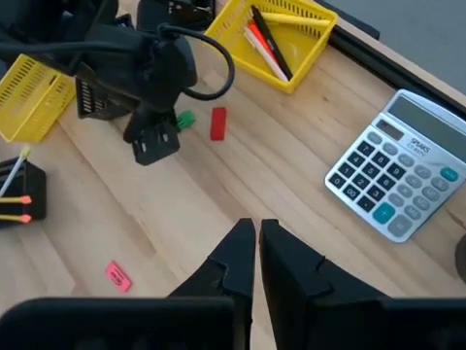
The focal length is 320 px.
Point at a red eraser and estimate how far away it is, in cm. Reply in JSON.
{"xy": [219, 113], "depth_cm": 47.2}
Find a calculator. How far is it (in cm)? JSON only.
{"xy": [418, 151], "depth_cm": 35.8}
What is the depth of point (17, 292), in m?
0.52
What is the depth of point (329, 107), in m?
0.43
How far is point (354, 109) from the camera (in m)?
0.42
